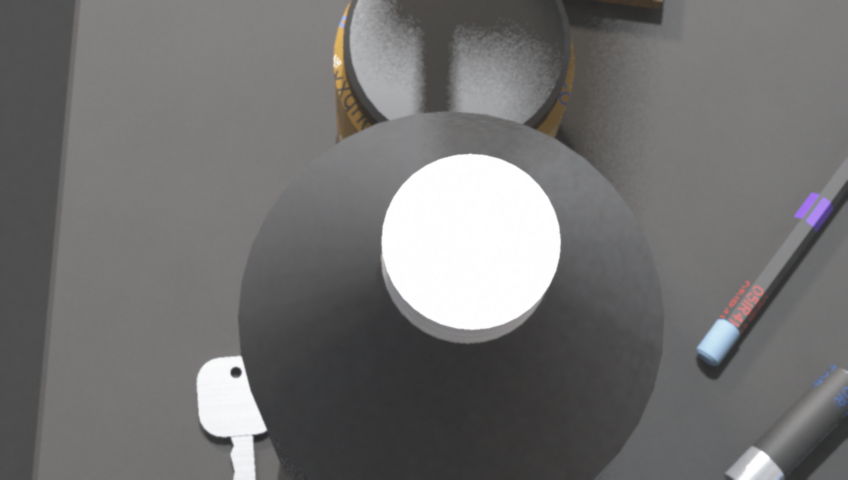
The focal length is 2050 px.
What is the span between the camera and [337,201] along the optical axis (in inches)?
15.70

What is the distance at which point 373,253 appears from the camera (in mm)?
372

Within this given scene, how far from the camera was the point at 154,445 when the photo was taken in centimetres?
64.7

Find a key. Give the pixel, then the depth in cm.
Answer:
[230,411], 64.6 cm

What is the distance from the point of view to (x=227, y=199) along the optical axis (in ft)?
2.177

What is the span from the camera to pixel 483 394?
0.377 m

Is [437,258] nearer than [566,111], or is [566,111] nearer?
[437,258]

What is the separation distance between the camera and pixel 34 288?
1.270m

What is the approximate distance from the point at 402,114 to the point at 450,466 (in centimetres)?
18.9

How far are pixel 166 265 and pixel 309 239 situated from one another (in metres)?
0.266

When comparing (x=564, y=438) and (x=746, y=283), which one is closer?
(x=564, y=438)

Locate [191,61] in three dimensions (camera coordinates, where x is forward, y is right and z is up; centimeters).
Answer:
(67.3, -7.6, 5.9)

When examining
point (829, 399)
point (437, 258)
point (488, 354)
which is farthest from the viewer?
point (829, 399)

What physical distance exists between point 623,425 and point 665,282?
0.252m

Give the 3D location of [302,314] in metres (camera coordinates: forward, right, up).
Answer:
(0.395, -0.023, -0.014)

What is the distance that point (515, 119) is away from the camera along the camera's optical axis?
1.859ft

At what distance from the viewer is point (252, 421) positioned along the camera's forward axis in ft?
2.118

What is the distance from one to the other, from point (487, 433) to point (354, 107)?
213 mm
